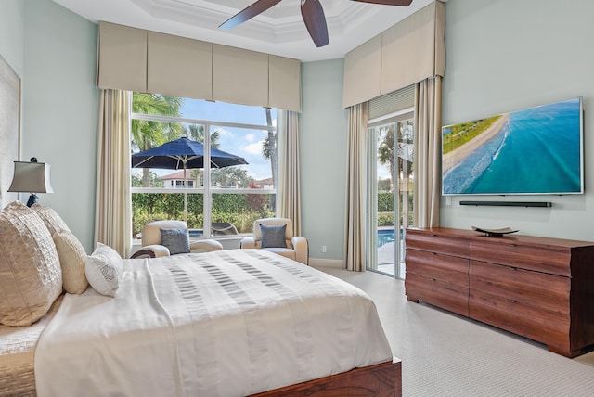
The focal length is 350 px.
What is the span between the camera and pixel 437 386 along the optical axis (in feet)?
6.89

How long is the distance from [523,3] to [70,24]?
491cm

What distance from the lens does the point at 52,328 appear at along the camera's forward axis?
1342mm

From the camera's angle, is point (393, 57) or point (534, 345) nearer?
point (534, 345)

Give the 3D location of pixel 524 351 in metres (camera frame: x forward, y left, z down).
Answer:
(2.57, -1.67, 1.12)

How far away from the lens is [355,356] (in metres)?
1.68

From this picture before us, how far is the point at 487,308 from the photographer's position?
9.82 feet

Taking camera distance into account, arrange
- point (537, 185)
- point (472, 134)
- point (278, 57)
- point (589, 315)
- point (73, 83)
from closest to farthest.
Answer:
point (589, 315) → point (537, 185) → point (472, 134) → point (73, 83) → point (278, 57)

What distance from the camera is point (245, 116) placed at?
18.5ft

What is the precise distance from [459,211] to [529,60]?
158 cm

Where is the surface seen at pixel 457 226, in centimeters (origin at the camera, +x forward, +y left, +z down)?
(389, -177, 31)

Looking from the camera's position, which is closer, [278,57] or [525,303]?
[525,303]

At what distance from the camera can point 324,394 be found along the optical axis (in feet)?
5.19

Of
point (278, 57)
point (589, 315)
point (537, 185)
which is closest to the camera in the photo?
point (589, 315)

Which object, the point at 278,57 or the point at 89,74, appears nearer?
the point at 89,74

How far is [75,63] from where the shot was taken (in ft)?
14.1

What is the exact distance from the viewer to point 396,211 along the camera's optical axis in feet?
16.0

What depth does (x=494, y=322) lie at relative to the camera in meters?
2.94

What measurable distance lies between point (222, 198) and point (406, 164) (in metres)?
2.78

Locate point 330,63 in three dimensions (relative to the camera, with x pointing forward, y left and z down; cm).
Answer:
(573, -55, -220)

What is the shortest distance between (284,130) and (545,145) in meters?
3.65

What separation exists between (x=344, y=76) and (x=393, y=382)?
4728 millimetres

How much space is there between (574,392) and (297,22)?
15.4ft
